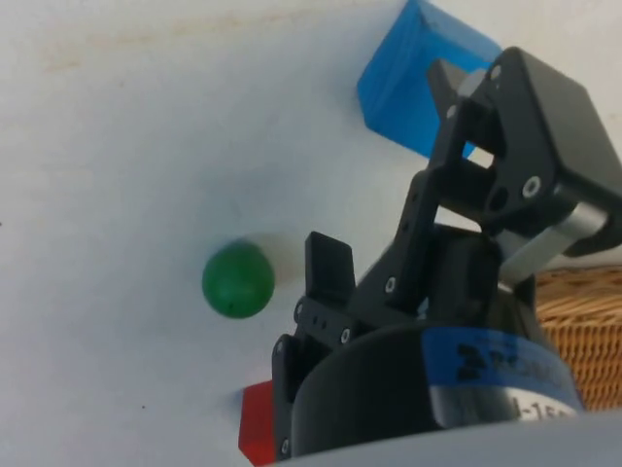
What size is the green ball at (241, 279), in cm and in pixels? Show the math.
True size ≈ 4.2 cm
Opposite edges: (208, 302), (269, 261)
Size in the image = √((269 - 208)² + (302 - 261)²) = 73 px
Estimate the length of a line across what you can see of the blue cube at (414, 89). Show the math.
True size ≈ 6.3 cm
Opposite edges: (385, 135), (458, 20)
Size in the image = √((458 - 385)² + (135 - 20)²) = 136 px
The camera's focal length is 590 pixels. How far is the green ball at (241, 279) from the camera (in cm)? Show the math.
Distance from the camera = focal length · true size / size in the image = 590 · 4.2 / 73 = 33.9 cm
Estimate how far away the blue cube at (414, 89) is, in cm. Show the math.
Distance from the camera = focal length · true size / size in the image = 590 · 6.3 / 136 = 27.3 cm
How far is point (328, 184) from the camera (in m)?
0.336
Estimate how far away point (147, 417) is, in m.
0.471
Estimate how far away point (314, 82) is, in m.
0.298
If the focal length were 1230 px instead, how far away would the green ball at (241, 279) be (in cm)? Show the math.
Distance from the camera = focal length · true size / size in the image = 1230 · 4.2 / 73 = 70.8 cm
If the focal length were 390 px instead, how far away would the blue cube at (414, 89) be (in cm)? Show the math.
Distance from the camera = focal length · true size / size in the image = 390 · 6.3 / 136 = 18.1 cm
